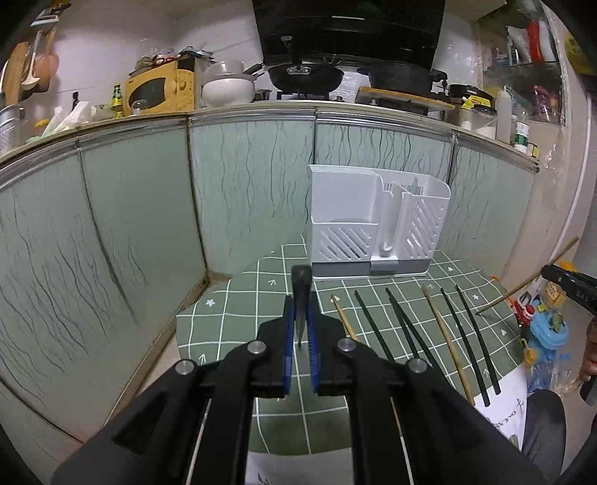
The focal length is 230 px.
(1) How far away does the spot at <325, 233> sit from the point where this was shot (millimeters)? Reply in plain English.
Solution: The z-distance from the camera to the spot at <325, 233> is 348 mm.
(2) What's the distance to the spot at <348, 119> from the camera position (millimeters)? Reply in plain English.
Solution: In this image, the depth of the spot at <348, 119> is roughly 593 mm.
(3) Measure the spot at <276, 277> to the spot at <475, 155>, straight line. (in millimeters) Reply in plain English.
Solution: The estimated distance from the spot at <475, 155> to the spot at <276, 277> is 718 mm.
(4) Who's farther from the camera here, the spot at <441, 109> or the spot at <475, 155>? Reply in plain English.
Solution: Between the spot at <441, 109> and the spot at <475, 155>, the more distant from the lens is the spot at <441, 109>.
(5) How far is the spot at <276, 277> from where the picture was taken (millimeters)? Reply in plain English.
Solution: The spot at <276, 277> is at a depth of 400 mm.
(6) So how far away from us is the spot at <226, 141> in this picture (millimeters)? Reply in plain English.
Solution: The spot at <226, 141> has a depth from the camera of 682 mm.
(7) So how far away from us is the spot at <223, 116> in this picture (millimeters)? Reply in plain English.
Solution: From the viewpoint of this photo, the spot at <223, 116> is 639 mm away.
